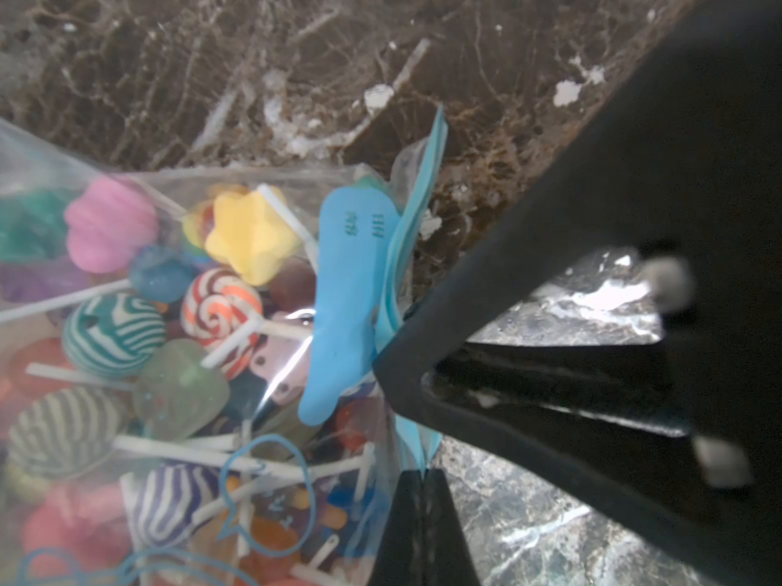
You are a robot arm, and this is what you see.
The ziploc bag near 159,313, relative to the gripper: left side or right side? Left for the ziploc bag near 159,313.
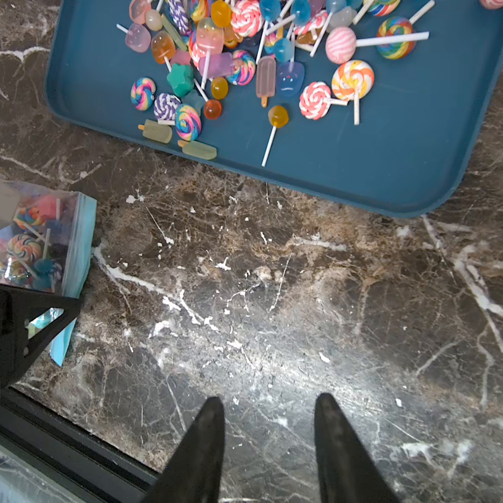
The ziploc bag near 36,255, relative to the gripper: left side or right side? Left for the ziploc bag near 36,255.
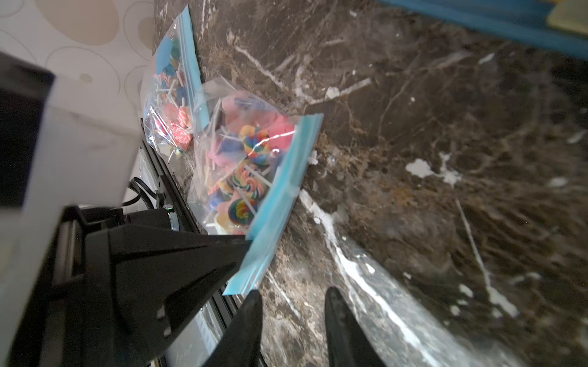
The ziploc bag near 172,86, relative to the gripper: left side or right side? Left for the ziploc bag near 172,86.
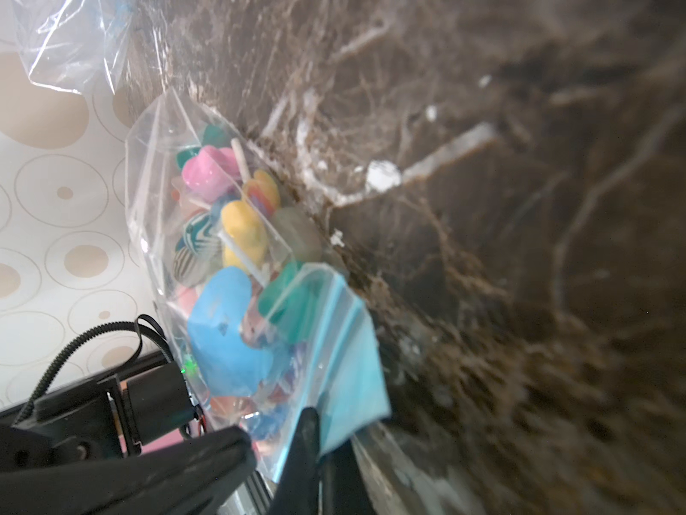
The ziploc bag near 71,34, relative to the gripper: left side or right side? Left for the ziploc bag near 71,34.
